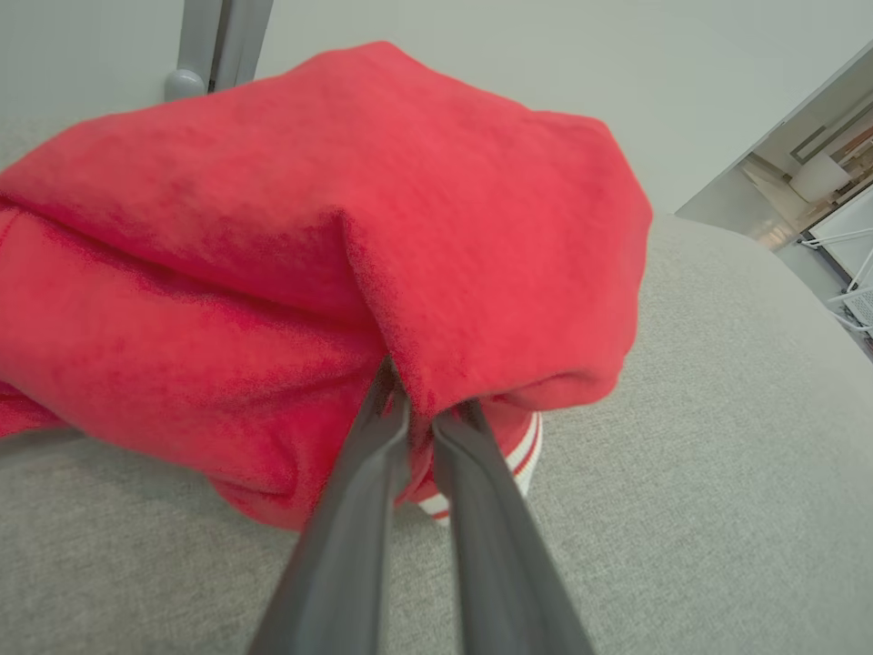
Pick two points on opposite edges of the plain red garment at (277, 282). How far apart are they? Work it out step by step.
Physical size ≈ 14.2 cm
Opposite edges: (232, 503), (324, 54)
Apparent size = √((324 - 232)² + (503 - 54)²) = 458 px
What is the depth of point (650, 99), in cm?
69.6
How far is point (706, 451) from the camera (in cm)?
26.3
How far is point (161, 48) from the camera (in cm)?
43.7
